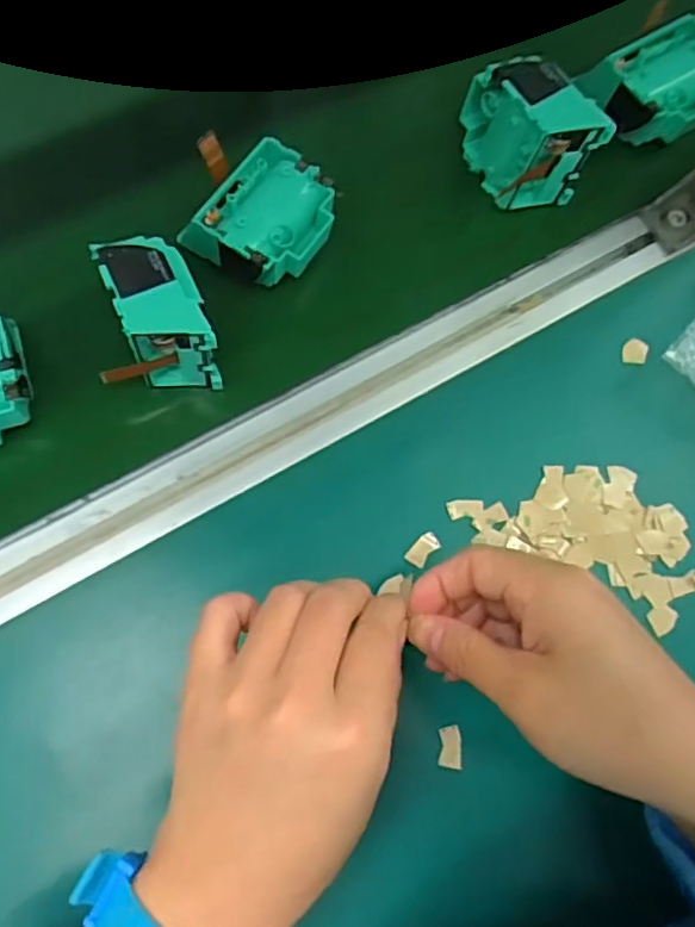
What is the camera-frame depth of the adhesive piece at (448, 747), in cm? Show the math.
Edge pixels: (450, 725), (450, 770)
Real size parallel to the image plane ≈ 2.3 cm
Apparent size = 770 - 725 = 45 px
Focal length ≈ 700 px
Distance from the camera = focal length × real size / apparent size = 700 × 2.3 / 45 = 35.8 cm
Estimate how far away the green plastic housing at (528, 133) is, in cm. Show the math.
Edge pixels: (460, 123), (615, 123)
Real size parallel to the image plane ≈ 9.4 cm
Apparent size = 615 - 460 = 155 px
Distance from the camera = focal length × real size / apparent size = 700 × 9.4 / 155 = 42.5 cm
